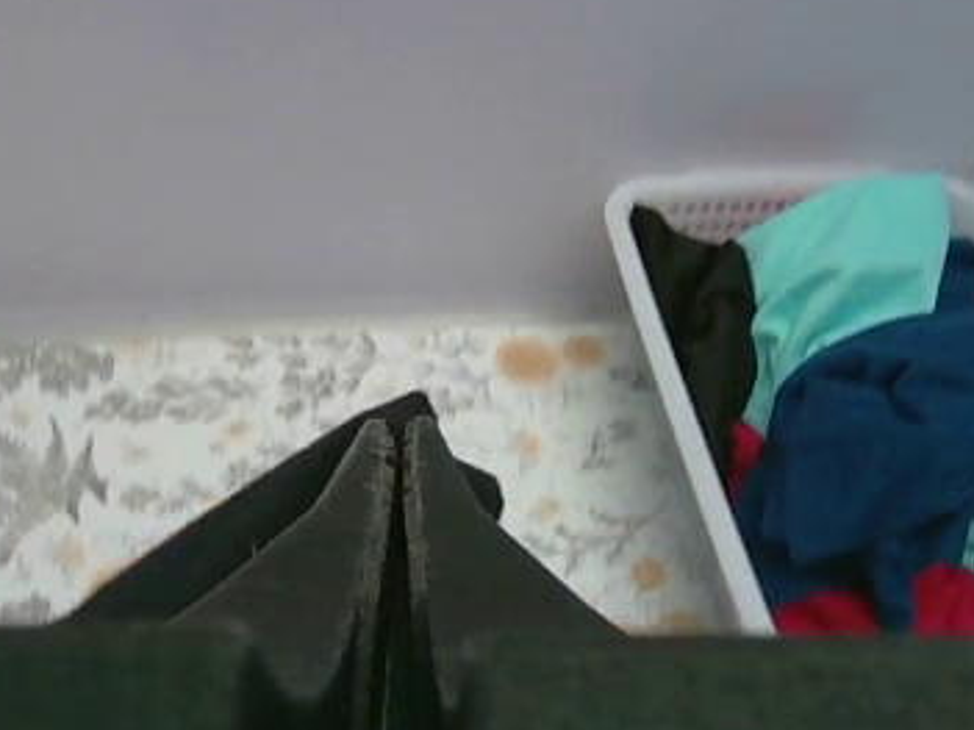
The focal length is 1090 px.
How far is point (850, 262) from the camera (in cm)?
60.7
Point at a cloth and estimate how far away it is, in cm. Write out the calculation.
Position in the image: (847, 262)
Endpoints: (752, 335), (946, 190)
Size in the image = sqrt((946 - 752)**2 + (335 - 190)**2) = 242 px
Actual size ~ 14.4 cm
Distance from the camera = focal length * actual size / size in the image = 1090 * 14.4 / 242 = 64.9 cm
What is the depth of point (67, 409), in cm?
66.0
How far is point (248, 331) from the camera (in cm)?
71.4
